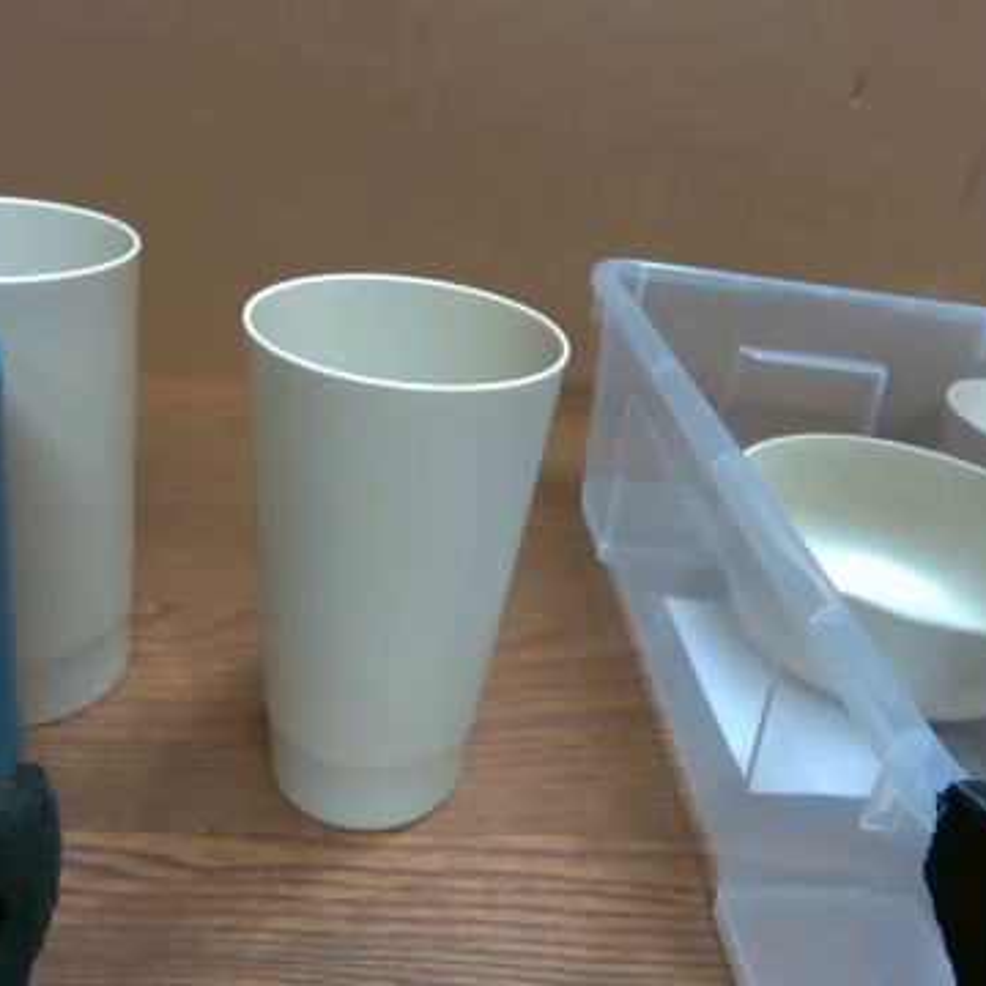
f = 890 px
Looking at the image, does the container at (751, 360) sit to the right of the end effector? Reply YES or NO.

YES

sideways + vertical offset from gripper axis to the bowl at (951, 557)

218 mm to the right / 144 mm down

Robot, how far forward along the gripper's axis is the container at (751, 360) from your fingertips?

413 mm

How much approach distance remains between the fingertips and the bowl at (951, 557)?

303 mm

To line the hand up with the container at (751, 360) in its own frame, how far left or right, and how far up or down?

140 mm to the right / 79 mm down

